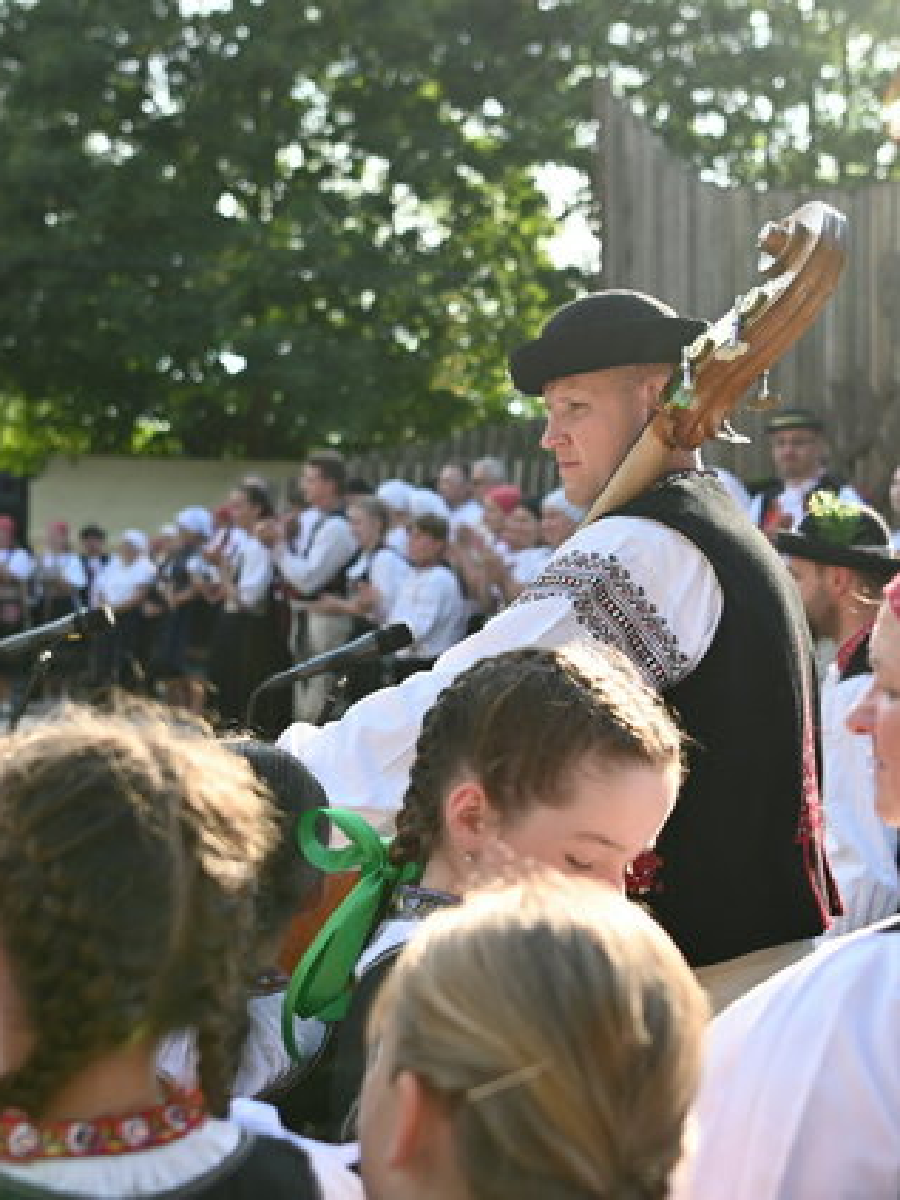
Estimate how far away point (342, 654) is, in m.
4.05
